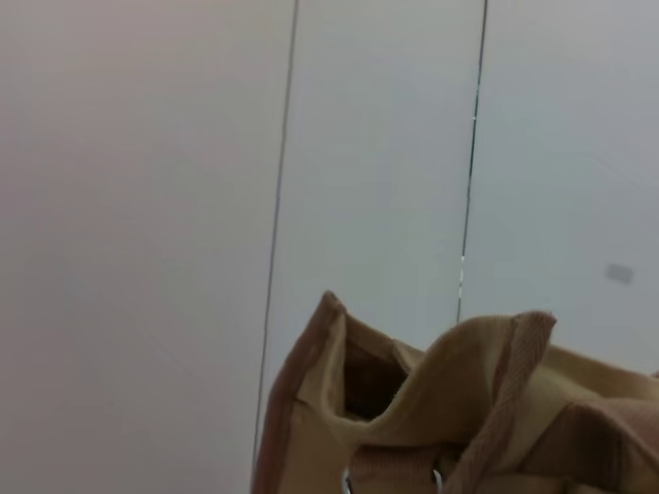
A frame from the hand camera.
Is pixel [638, 260] nearer the camera than pixel [295, 278], or is it the reverse?
Answer: pixel [295, 278]
pixel [442, 271] or pixel [146, 213] nearer to camera
Answer: pixel [146, 213]
Along the viewing direction, how far away is pixel [268, 323]?
Answer: 57.1 cm
Which one is more distant from the lens: pixel [439, 276] or pixel [215, 228]?
Answer: pixel [439, 276]
Find the real distance, not the image one, between pixel [638, 260] and pixel [439, 276].
Answer: 23.5 cm
Can you measure pixel [146, 213] to pixel [268, 323]?
Answer: 15.0 cm
